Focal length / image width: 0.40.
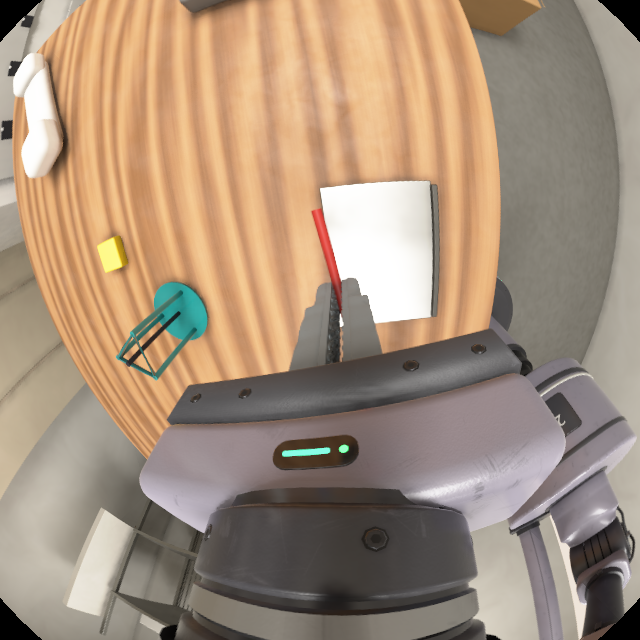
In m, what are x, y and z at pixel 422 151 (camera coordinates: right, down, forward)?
(0.118, -0.194, 0.233)

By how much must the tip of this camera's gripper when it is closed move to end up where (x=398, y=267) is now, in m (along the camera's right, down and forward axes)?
(0.081, -0.046, 0.113)

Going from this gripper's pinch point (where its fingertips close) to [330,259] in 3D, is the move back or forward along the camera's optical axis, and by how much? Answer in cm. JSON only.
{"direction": "back", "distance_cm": 1.9}

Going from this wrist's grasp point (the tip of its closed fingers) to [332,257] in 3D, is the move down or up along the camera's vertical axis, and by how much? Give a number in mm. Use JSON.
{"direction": "up", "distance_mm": 23}

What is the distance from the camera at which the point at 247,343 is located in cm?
37.6

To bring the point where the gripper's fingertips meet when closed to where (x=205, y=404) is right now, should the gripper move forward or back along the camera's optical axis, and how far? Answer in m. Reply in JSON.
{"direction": "back", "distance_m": 0.109}

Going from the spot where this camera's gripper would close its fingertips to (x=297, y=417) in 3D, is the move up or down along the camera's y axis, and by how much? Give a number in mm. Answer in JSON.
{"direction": "down", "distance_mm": 43}

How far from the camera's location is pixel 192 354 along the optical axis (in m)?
0.396

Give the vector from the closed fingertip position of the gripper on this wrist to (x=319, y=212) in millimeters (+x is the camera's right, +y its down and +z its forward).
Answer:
(-15, -50, -33)

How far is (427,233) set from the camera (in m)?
0.273

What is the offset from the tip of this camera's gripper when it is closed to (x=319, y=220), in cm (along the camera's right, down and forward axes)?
(-1.5, -4.5, -3.1)

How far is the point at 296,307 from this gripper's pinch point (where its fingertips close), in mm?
164

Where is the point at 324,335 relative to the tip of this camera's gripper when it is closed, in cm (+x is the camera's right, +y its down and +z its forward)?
(-1.3, 2.5, -6.8)

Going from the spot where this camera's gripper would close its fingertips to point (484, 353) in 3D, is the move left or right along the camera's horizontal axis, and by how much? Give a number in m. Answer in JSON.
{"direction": "right", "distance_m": 0.030}

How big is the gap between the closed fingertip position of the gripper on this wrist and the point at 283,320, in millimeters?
181

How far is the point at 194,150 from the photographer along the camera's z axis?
0.243m

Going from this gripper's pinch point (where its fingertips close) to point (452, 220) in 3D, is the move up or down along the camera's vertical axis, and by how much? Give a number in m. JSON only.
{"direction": "up", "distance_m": 0.105}

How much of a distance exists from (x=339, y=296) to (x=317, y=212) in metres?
0.060
